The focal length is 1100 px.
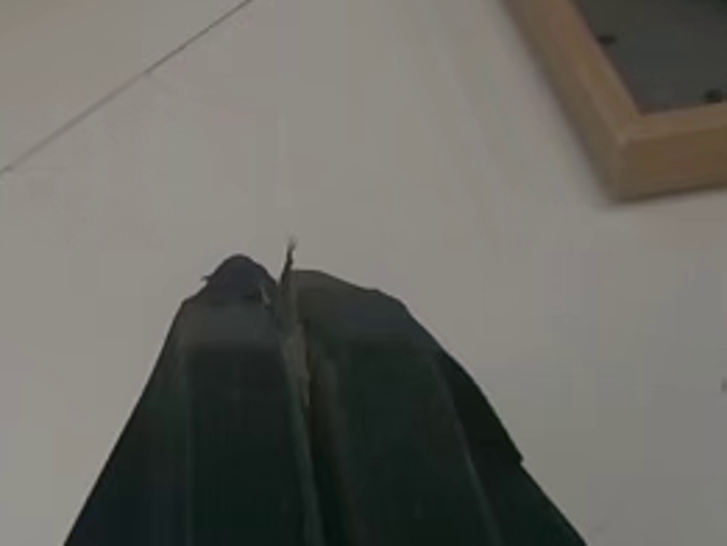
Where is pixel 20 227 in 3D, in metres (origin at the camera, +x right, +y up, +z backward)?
(-0.103, 0.013, -0.322)

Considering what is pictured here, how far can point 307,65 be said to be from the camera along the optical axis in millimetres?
375

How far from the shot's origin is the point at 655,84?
1.025 feet

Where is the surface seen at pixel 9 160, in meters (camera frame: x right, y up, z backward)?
(-0.114, 0.036, -0.346)

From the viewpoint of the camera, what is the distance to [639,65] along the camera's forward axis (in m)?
0.319

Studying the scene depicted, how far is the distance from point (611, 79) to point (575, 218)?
0.039 meters

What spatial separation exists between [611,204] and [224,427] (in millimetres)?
262

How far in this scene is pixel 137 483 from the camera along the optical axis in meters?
0.068

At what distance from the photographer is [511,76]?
1.197 ft

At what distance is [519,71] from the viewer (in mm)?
366

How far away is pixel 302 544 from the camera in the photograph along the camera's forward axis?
0.064 m

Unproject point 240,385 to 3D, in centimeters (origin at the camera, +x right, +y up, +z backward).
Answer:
(-0.8, -0.7, -7.3)

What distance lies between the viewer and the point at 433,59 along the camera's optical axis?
14.70 inches

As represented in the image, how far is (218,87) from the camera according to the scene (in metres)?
0.368
